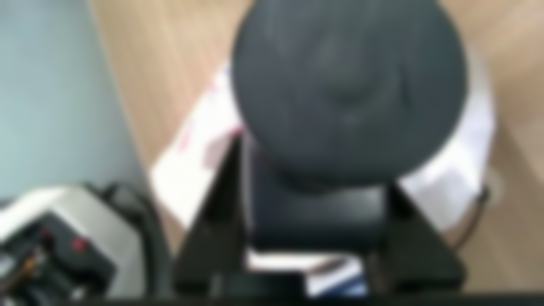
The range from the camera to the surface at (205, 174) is 24 centimetres.
